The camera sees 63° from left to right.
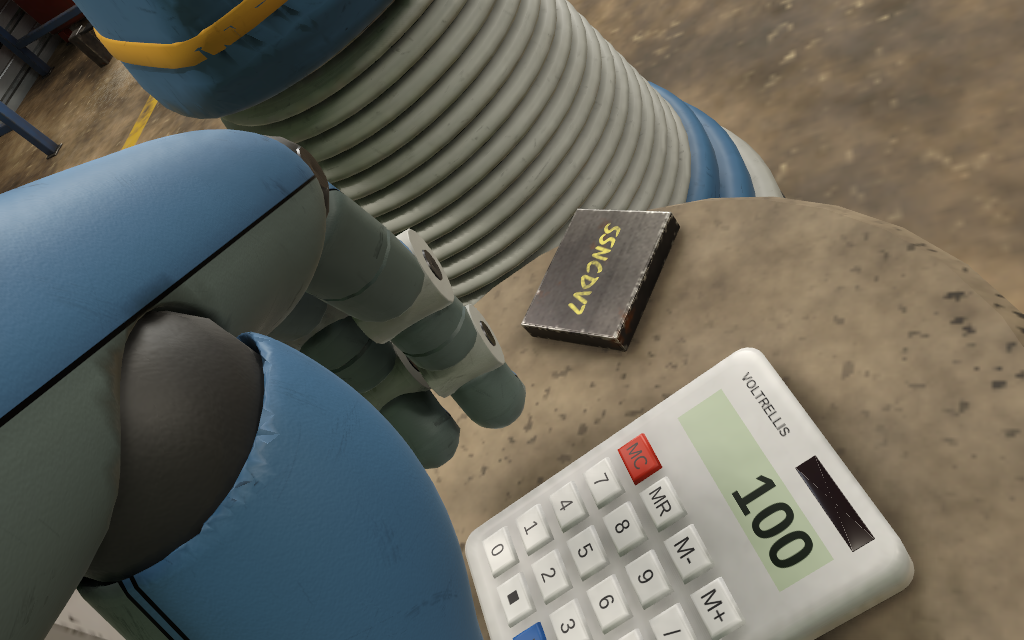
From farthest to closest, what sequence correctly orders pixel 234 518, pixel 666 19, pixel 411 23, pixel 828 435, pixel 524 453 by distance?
pixel 666 19, pixel 411 23, pixel 524 453, pixel 828 435, pixel 234 518

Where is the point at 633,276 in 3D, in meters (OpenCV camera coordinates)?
(0.055, -0.020, 0.379)

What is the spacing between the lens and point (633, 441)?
324 mm

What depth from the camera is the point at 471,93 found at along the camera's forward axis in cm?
74.2

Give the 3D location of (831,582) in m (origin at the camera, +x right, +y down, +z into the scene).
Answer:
(0.099, 0.081, 0.260)

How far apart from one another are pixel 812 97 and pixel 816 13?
190 mm

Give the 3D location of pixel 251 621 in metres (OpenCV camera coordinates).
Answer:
(-0.035, 0.040, 0.112)

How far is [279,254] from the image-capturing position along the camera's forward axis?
157 mm

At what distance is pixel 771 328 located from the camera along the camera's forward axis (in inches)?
13.45

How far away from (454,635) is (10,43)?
162.25 inches

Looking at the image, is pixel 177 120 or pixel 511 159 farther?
pixel 177 120

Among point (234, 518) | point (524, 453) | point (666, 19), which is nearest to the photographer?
point (234, 518)

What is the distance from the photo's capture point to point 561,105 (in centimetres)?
79.0

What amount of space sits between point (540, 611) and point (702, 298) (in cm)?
15.0

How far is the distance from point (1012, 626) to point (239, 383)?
0.788ft

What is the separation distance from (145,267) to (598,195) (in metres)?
0.738

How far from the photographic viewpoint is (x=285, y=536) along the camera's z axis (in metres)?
0.112

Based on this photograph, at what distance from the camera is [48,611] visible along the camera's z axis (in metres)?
0.089

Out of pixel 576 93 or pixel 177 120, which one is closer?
pixel 576 93

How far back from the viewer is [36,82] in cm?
365.1

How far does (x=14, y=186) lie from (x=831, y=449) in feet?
11.098

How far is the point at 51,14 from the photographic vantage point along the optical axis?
140.58 inches

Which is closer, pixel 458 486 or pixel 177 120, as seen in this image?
pixel 458 486
